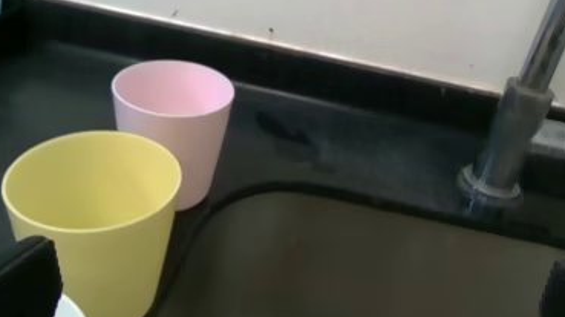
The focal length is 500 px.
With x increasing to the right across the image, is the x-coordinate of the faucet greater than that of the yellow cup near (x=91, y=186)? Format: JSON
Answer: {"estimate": "yes"}
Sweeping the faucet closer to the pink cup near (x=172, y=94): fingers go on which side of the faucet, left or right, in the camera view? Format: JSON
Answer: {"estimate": "right"}
